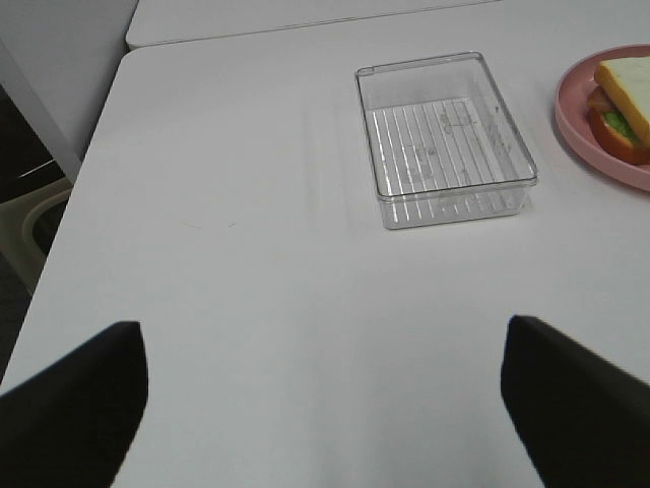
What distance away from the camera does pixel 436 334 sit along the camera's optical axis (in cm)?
38.1

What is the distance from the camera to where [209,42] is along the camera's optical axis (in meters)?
0.691

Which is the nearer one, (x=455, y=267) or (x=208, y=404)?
(x=208, y=404)

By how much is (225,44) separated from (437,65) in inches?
11.95

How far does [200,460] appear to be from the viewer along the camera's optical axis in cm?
34.1

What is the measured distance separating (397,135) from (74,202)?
13.41 inches

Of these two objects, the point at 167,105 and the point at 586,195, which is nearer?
the point at 586,195

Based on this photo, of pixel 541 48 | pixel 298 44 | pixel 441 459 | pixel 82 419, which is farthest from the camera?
pixel 298 44

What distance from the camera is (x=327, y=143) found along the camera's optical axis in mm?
534

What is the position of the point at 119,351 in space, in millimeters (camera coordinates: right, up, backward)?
(-42, -27, -105)

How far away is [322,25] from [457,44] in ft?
0.605

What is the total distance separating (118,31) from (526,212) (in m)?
0.585

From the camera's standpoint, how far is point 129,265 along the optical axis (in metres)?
0.456

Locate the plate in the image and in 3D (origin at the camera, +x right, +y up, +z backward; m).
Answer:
(584, 127), at (0.258, 0.093, -0.499)

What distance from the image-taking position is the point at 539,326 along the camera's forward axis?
110 millimetres

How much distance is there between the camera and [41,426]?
0.257 feet

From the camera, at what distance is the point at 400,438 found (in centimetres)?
33.5

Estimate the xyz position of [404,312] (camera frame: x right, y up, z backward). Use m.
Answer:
(0.064, -0.072, -0.396)
